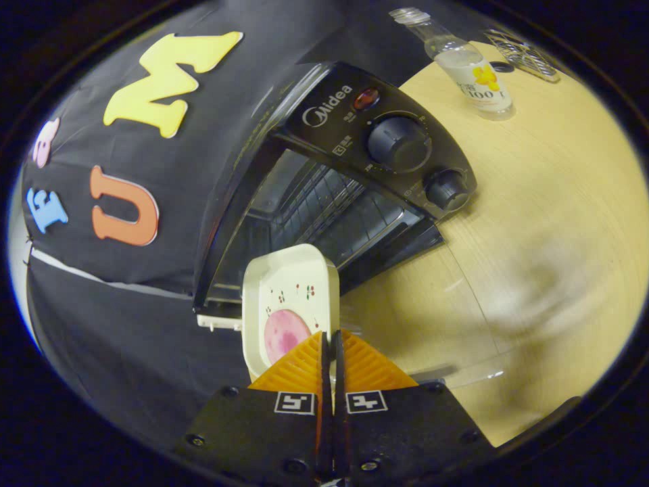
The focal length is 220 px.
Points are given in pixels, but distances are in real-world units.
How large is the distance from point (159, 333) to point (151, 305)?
0.221 meters

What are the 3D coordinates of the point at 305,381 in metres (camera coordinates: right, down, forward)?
(-0.009, 0.073, 0.082)

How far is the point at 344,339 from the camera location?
12.4cm

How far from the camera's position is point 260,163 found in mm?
118

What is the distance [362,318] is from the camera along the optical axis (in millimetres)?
278

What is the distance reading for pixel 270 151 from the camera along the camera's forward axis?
11.1cm

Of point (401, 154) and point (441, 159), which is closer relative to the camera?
point (401, 154)

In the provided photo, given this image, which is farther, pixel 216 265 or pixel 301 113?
pixel 216 265

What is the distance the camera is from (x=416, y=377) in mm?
188

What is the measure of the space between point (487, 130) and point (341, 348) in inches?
11.93

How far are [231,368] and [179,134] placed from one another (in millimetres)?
1126

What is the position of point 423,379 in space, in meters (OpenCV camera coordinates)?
(0.110, 0.171, 0.180)

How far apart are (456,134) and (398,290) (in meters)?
0.244

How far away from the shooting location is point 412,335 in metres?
0.213

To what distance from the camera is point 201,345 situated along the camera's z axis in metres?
0.821

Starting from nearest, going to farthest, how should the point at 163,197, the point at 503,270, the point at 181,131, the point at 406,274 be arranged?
1. the point at 503,270
2. the point at 406,274
3. the point at 181,131
4. the point at 163,197

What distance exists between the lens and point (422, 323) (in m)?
0.207

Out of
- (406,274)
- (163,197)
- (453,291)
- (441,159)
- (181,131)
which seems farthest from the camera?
(163,197)

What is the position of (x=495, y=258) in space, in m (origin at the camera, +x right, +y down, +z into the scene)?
(0.164, 0.015, 0.162)

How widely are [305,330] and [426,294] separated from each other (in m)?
0.138

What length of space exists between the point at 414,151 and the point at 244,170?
0.100 meters

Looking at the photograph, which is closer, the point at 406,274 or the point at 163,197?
the point at 406,274

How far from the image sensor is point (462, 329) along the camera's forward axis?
0.170m
